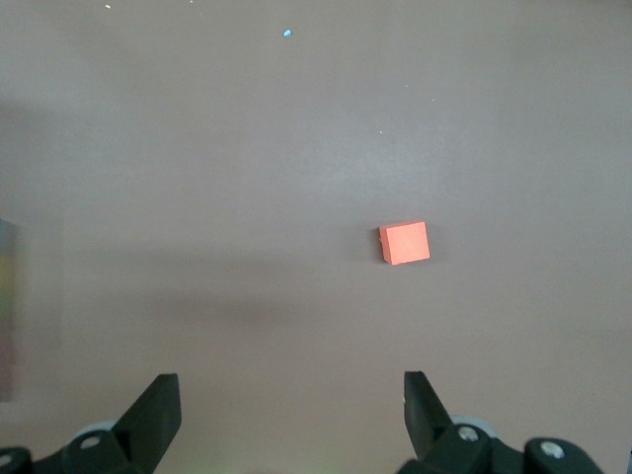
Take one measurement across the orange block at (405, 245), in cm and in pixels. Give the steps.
Physical span ~ 6.1 cm
Edge pixels: (401, 224), (408, 261)
Span in the image = sqrt((408 - 401)**2 + (261 - 224)**2) = 38 px
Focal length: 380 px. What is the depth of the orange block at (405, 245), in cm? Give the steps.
Depth = focal length * physical span / span in the image = 380 * 6.1 / 38 = 61.0 cm
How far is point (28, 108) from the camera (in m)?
0.621
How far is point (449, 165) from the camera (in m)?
0.650
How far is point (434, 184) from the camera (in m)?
0.652
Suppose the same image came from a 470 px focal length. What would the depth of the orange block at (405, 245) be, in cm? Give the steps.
Depth = focal length * physical span / span in the image = 470 * 6.1 / 38 = 75.4 cm
